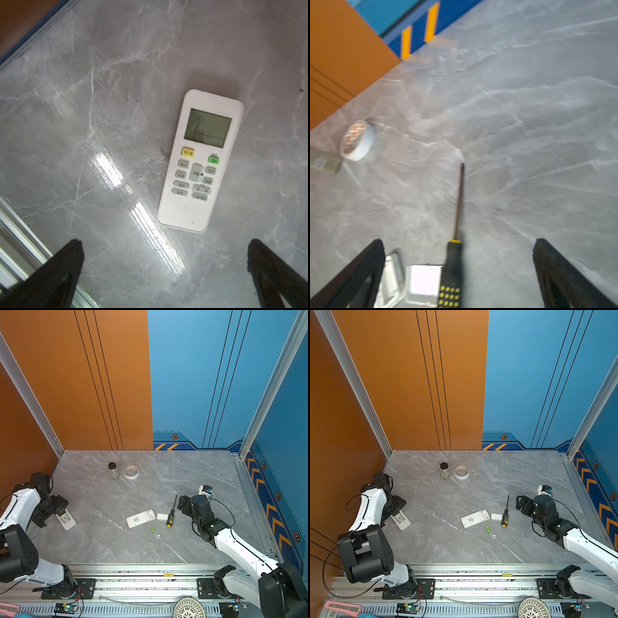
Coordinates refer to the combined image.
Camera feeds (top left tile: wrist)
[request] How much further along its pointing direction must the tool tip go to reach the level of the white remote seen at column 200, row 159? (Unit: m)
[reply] 0.082 m from the fingertips.
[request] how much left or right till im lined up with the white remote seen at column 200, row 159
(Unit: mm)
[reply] Looks like 35 mm right.
